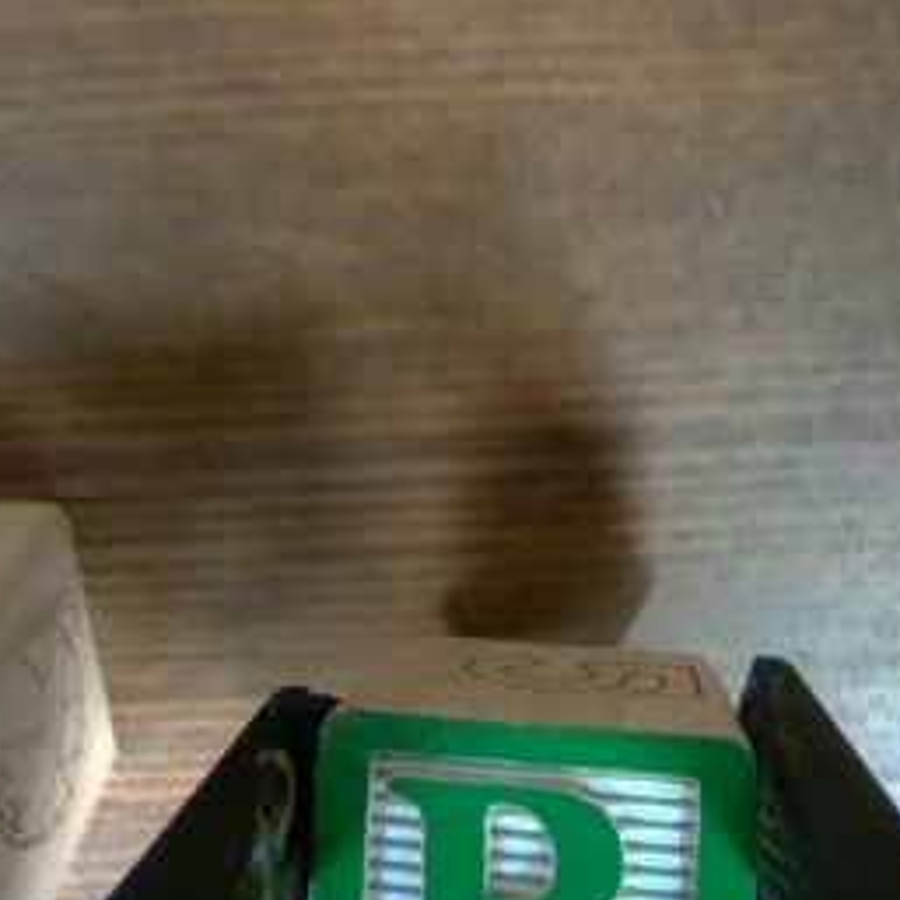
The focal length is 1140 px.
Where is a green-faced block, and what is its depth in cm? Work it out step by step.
Position in the image: (530, 765)
Edge pixels: (320, 807), (754, 807)
Size in pixels = 754 - 320 = 434 px
Real size ≈ 2.8 cm
Distance from the camera = focal length * real size / size in pixels = 1140 * 2.8 / 434 = 7.4 cm
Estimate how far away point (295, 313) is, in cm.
10.2
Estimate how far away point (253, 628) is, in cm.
11.3
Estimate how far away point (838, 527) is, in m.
0.111
